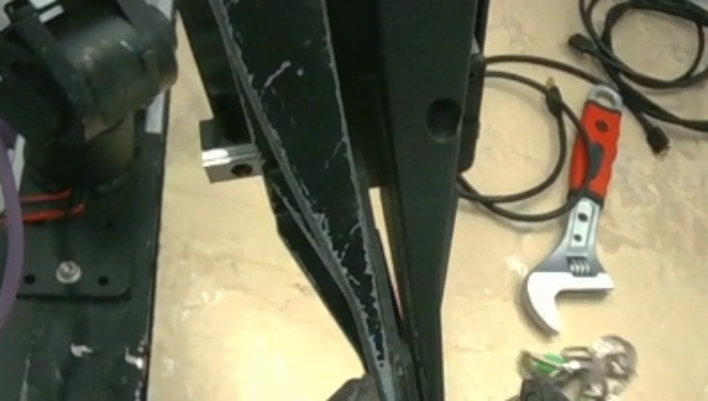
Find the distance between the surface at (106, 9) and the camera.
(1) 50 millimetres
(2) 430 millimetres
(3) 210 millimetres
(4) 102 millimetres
2
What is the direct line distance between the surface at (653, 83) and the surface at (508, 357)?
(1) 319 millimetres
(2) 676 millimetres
1
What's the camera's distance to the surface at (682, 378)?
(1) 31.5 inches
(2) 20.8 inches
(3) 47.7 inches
2
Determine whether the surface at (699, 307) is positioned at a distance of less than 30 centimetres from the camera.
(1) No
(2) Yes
1
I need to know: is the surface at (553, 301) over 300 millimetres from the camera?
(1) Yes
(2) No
1
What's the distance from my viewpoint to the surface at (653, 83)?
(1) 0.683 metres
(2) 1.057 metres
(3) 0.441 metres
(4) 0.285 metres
1
